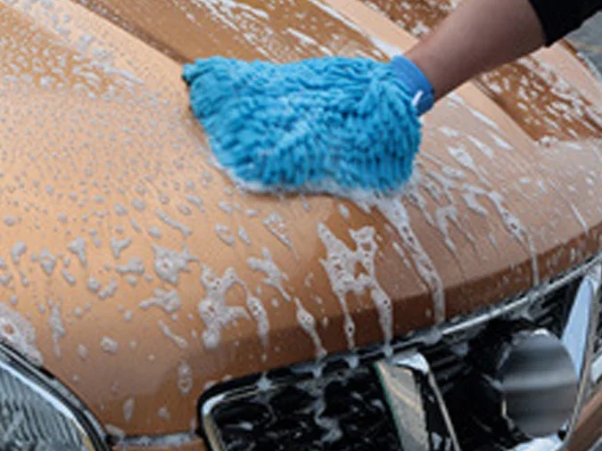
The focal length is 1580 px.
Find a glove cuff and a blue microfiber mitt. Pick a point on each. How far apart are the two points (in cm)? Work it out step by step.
Glove cuff: at (415, 84), depth ≈ 174.4 cm
Blue microfiber mitt: at (312, 121), depth ≈ 167.3 cm
Difference in the image plane ≈ 12.6 cm
Depth difference = 174.4 − 167.3 = 7.1 cm
Straight-line distance = √(difference in the image plane² + depth difference²) = √(12.6² + 7.1²) = 14.5 cm
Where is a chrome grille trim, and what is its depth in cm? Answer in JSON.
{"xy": [383, 438], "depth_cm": 161.3}
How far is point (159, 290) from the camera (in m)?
1.482
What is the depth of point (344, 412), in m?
1.588
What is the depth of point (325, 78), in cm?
175.2
